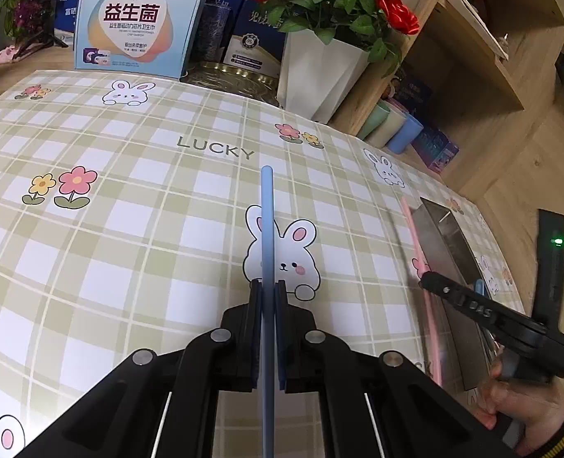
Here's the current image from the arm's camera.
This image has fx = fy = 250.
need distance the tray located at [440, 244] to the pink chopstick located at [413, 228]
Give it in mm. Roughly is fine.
~59 millimeters
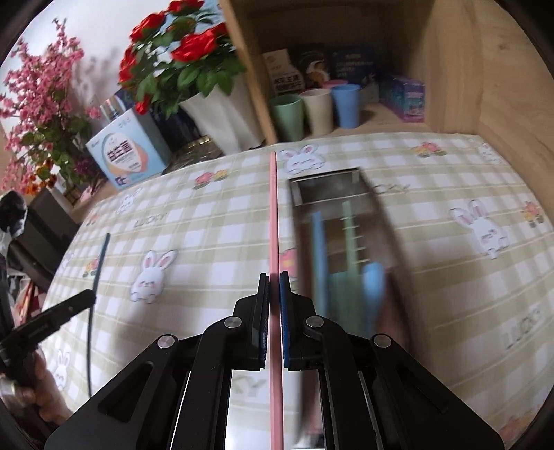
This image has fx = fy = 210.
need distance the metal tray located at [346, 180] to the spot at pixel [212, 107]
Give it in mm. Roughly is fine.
~310 millimeters
